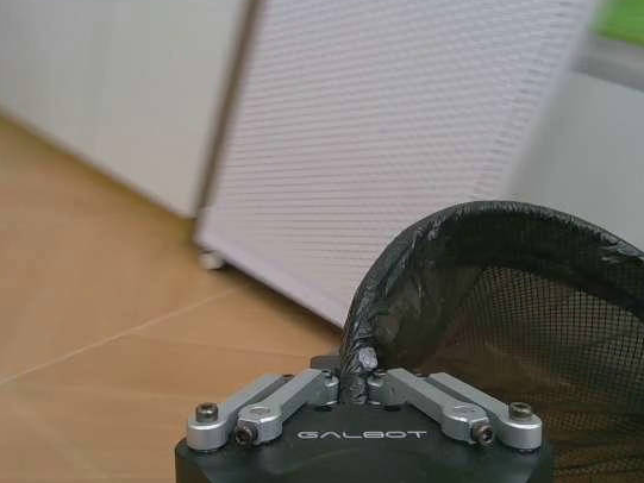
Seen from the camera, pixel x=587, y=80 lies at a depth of 44.2 inches.
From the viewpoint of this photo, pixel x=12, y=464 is 20.6 inches away.
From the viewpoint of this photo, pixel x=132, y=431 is 24.4 inches away.
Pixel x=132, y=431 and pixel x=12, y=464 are 5.4 inches apart.
